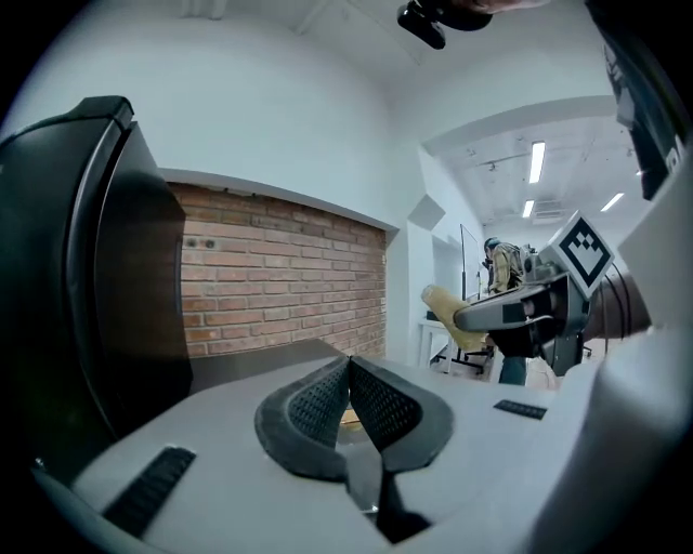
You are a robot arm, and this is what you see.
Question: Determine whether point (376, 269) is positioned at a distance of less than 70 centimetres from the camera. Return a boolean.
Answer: false

